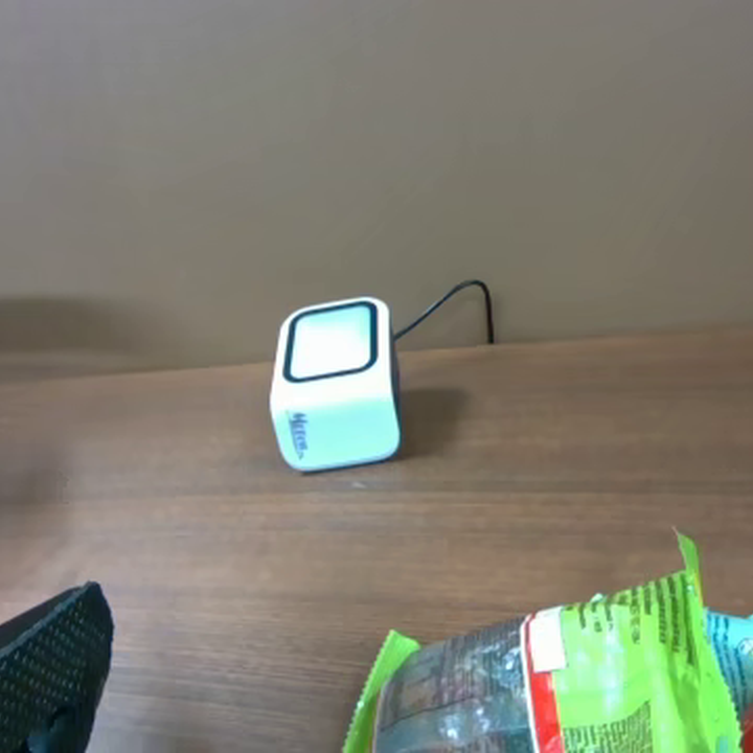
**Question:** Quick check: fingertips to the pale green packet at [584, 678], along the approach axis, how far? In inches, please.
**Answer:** 3.7 inches.

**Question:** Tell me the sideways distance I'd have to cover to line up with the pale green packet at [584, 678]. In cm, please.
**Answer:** 4.9 centimetres to the right.

